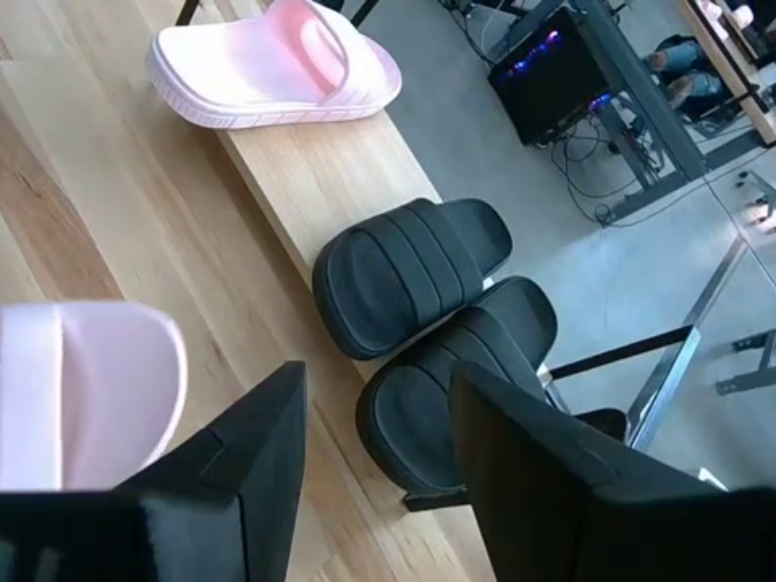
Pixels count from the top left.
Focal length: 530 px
how much further does the gripper need to advance to be level with the black slide @ column 406, row 265
Tell me briefly. Answer: The black slide @ column 406, row 265: 10.3 in.
Left or right of the gripper: the black slide @ column 406, row 265? Tell me briefly. Answer: For the black slide @ column 406, row 265, it's right.
